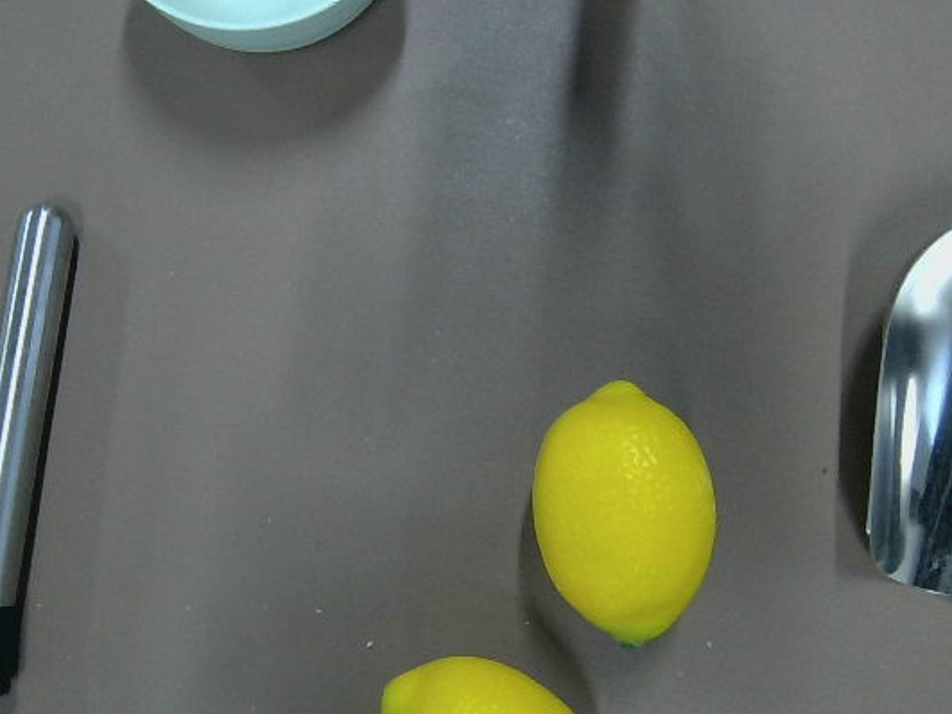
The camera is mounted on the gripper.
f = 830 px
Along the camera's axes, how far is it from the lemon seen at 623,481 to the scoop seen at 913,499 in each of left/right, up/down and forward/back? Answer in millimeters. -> right: 124 / down: 13 / forward: 39
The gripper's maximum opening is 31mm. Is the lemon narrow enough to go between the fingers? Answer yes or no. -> No.
